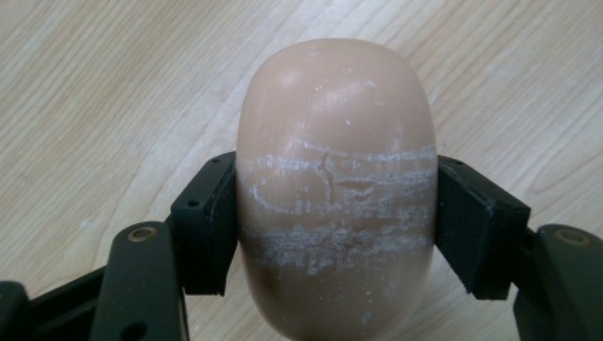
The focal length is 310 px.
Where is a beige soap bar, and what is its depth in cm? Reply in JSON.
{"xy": [337, 158], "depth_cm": 6.8}
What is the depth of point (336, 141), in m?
0.068
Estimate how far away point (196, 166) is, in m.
0.140
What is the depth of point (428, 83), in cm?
13.0
